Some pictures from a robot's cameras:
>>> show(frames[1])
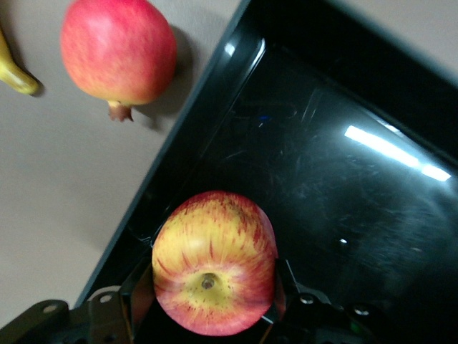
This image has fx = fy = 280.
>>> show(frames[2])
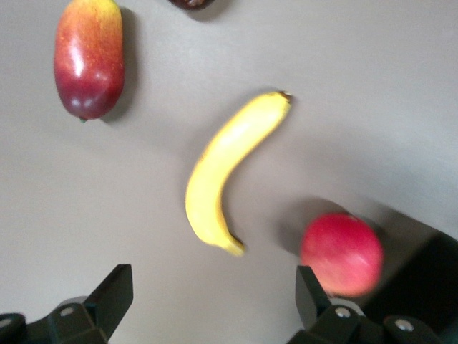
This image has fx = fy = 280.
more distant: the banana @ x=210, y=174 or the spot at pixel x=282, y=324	The spot at pixel x=282, y=324.
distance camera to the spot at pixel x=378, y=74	0.26 m.
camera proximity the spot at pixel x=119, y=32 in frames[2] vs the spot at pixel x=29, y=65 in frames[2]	The spot at pixel x=119, y=32 in frames[2].
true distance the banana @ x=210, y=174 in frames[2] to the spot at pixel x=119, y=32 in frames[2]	0.17 m.
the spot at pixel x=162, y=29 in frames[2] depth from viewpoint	0.29 m.
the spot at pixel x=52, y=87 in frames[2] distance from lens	0.33 m.
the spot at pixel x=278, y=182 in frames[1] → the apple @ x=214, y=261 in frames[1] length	0.13 m.
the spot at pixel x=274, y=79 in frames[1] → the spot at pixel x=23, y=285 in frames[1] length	0.35 m.
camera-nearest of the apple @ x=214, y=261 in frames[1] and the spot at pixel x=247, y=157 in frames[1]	The apple @ x=214, y=261 in frames[1].
